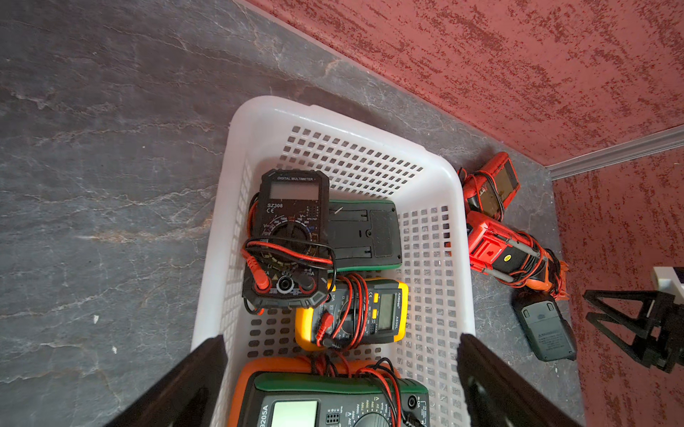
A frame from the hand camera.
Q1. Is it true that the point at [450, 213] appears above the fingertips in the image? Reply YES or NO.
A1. YES

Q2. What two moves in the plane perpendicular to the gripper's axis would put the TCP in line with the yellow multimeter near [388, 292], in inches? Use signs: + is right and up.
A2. [2.3, -4.8]

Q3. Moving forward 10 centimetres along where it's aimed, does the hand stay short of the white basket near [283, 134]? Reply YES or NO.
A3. YES

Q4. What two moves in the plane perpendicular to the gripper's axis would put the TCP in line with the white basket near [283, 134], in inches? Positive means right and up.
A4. [-2.0, 1.9]

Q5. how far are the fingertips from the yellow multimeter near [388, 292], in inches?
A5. 8.0

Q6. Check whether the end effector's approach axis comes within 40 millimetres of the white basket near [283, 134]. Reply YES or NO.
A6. NO

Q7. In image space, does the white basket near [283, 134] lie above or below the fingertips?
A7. above

